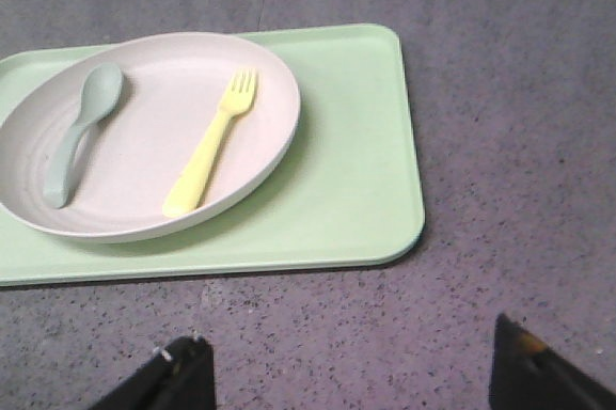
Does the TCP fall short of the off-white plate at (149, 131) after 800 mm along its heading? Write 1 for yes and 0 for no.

0

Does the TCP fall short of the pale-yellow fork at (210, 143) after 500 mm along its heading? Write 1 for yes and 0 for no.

0

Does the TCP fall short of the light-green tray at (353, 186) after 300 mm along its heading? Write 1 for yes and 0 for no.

0

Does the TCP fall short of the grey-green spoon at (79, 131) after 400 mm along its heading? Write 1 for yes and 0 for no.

0

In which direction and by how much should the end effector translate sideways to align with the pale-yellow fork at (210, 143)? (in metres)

Left by 0.101 m.

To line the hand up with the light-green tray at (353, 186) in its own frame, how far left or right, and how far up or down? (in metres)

Right by 0.006 m, then down by 0.029 m.

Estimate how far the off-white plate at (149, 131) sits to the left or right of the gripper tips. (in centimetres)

Left by 15.4 cm.

